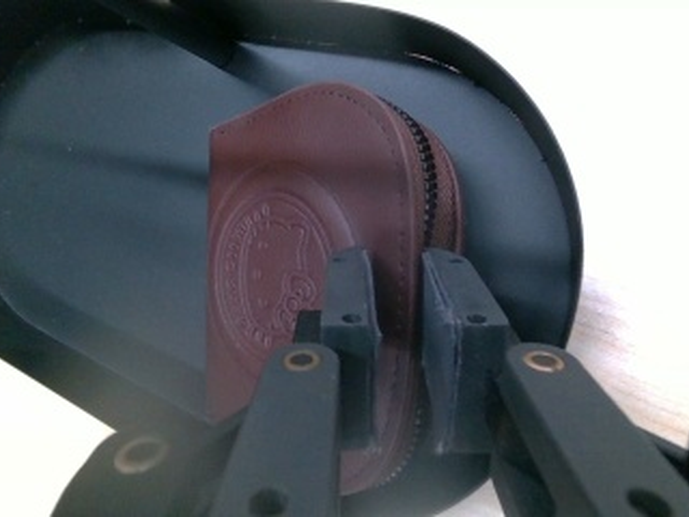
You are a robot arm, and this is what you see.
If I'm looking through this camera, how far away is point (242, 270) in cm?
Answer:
15.1 centimetres
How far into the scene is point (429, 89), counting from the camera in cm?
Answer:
14.9 centimetres
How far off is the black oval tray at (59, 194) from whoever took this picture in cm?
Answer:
22.1 centimetres
